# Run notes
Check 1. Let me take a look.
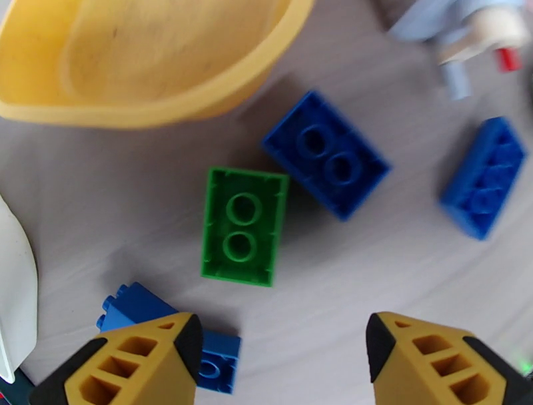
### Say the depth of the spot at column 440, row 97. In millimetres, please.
130 millimetres.

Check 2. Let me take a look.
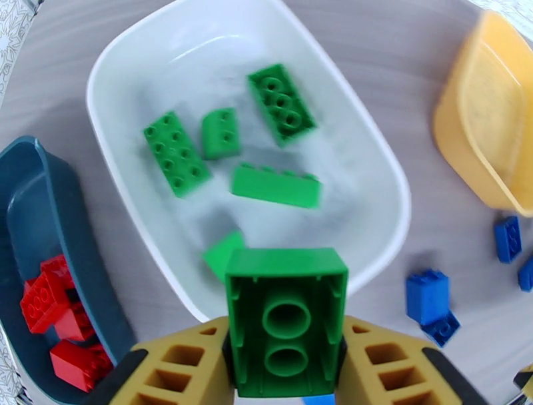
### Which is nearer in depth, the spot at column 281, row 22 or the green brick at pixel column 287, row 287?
The green brick at pixel column 287, row 287.

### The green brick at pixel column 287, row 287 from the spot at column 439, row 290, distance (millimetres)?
204 millimetres.

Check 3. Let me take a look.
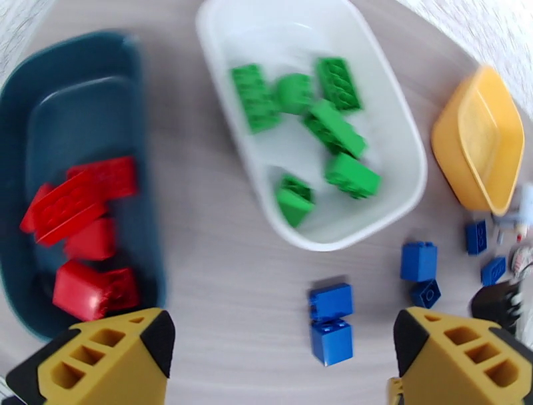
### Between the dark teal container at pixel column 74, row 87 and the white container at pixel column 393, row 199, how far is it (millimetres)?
340 millimetres.

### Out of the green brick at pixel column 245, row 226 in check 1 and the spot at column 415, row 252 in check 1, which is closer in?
The green brick at pixel column 245, row 226 in check 1.

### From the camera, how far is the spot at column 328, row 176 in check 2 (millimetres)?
231 millimetres.

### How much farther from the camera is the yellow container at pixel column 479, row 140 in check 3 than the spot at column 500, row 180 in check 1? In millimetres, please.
262 millimetres.

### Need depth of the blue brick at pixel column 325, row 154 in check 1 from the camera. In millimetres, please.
114 millimetres.

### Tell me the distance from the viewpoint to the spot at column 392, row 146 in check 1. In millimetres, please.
132 millimetres.

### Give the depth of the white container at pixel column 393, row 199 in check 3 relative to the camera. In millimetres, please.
250 millimetres.

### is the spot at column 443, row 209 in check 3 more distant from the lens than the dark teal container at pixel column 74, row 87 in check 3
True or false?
True.

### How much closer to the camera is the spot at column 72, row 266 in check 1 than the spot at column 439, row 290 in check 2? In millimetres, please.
73 millimetres.

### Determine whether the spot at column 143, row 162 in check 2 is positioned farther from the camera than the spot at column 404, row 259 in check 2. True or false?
False.

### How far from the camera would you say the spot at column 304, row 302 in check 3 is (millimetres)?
263 millimetres.

